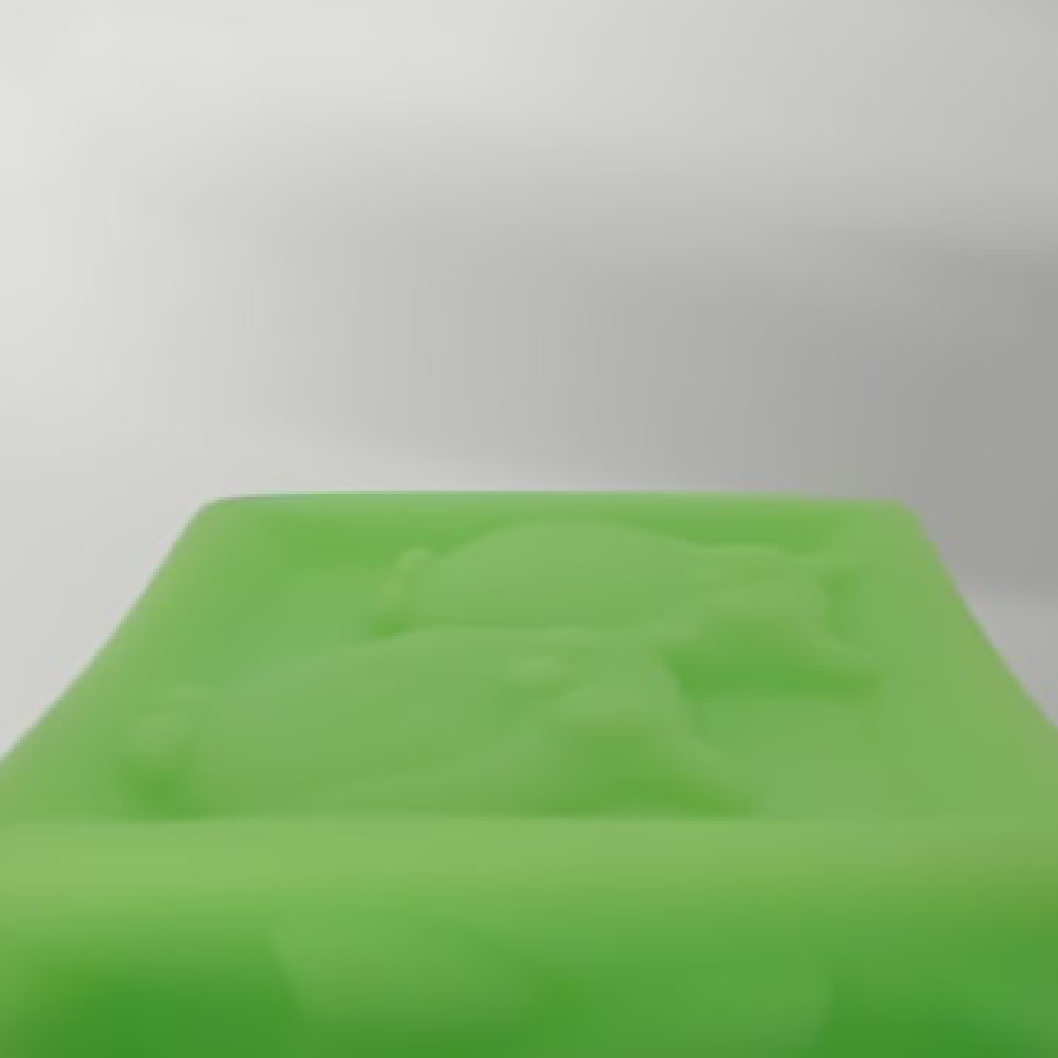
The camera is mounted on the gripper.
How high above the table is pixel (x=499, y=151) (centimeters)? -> around 0.0 cm
